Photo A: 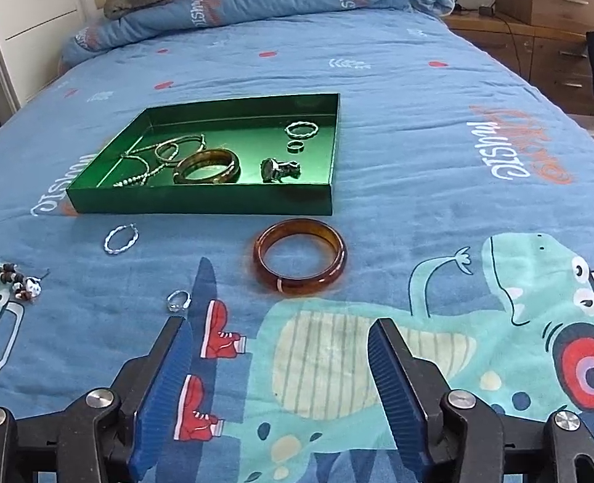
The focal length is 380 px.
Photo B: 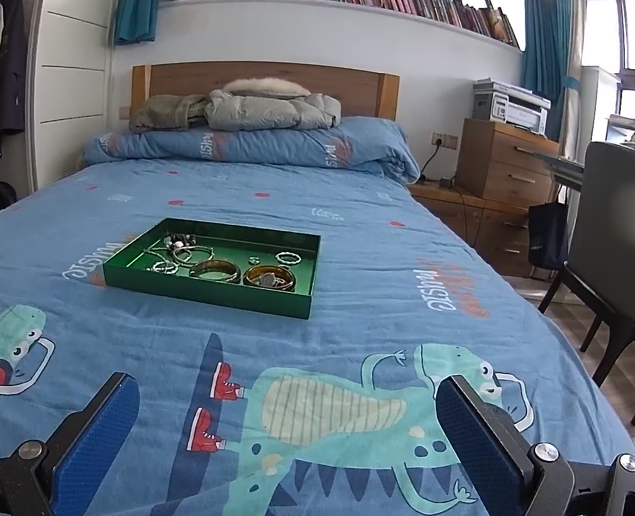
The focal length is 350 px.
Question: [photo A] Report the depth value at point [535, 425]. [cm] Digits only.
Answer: 7.0

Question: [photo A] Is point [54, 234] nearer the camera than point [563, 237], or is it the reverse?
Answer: point [563, 237]

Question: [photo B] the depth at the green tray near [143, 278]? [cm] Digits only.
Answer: 42.9

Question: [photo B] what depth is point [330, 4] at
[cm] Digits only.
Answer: 164.1

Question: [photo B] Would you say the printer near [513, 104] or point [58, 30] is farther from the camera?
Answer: printer near [513, 104]

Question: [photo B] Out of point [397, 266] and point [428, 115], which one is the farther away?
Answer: point [428, 115]

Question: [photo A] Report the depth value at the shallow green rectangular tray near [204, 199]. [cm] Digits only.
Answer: 35.4

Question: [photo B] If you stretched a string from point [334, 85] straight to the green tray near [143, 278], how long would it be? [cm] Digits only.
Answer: 171.2

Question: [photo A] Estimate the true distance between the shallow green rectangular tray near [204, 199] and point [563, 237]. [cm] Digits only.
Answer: 34.0

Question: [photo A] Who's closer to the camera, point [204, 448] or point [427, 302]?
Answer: point [204, 448]

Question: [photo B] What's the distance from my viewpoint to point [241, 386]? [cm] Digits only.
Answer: 31.9

